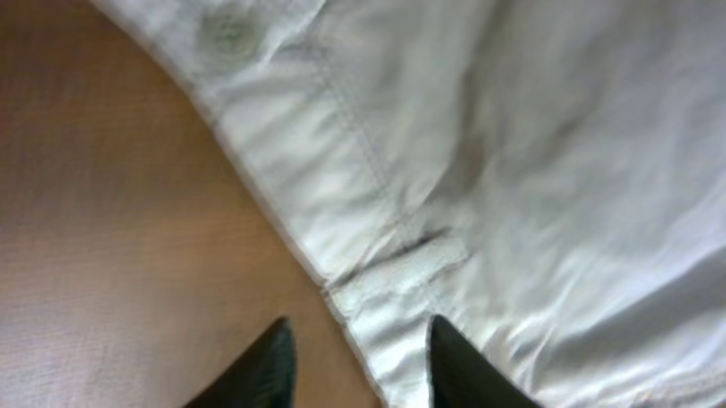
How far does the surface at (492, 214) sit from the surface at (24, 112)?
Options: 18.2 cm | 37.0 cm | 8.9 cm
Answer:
18.2 cm
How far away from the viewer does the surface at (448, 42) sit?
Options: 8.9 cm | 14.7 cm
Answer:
14.7 cm
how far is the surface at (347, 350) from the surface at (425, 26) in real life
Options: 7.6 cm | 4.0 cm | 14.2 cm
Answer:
14.2 cm
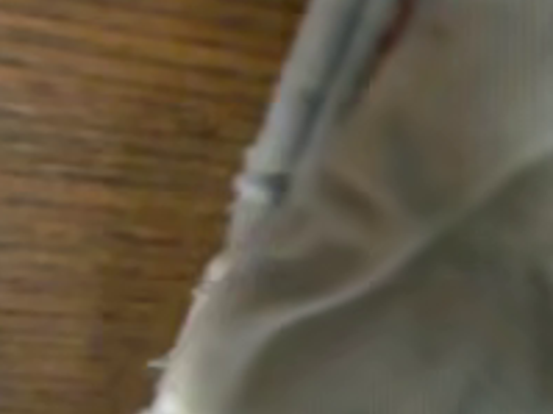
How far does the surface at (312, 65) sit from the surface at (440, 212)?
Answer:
1.6 cm.
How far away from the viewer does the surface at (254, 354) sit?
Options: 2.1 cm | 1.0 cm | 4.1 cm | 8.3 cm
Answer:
8.3 cm
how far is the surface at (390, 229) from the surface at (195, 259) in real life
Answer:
1.8 cm.
